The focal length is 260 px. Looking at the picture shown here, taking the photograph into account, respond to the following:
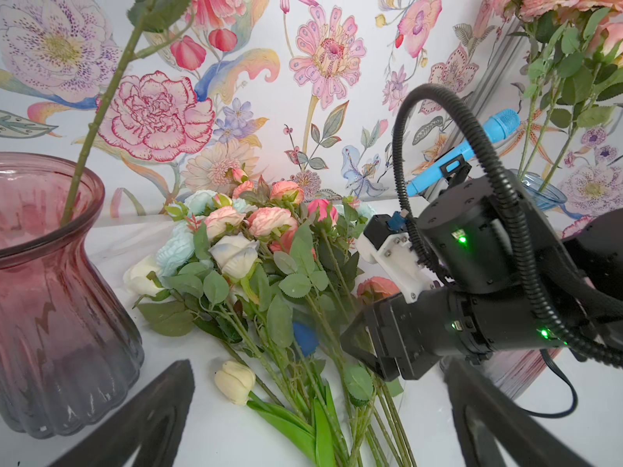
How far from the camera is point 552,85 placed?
447 mm

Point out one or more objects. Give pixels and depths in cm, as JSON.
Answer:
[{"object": "white tulip", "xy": [235, 382], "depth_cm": 28.1}]

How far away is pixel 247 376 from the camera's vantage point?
0.939 feet

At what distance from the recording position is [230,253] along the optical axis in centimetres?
33.4

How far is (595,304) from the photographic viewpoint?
0.138m

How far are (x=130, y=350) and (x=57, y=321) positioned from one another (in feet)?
0.273

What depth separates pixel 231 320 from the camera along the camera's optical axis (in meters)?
0.325

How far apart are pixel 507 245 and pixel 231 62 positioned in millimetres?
425

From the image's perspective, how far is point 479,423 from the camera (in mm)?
79

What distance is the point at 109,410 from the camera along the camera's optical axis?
0.258 meters

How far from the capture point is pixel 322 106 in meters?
0.512

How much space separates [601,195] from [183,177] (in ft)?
2.782

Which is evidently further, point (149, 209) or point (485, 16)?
point (485, 16)

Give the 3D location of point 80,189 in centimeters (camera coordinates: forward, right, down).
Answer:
(18.1, -15.5, -2.8)

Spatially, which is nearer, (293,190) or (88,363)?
(88,363)

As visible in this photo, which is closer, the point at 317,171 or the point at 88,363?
the point at 88,363

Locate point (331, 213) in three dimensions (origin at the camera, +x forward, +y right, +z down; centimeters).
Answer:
(46.4, 3.7, -3.4)

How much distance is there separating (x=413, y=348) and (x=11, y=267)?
10.66 inches
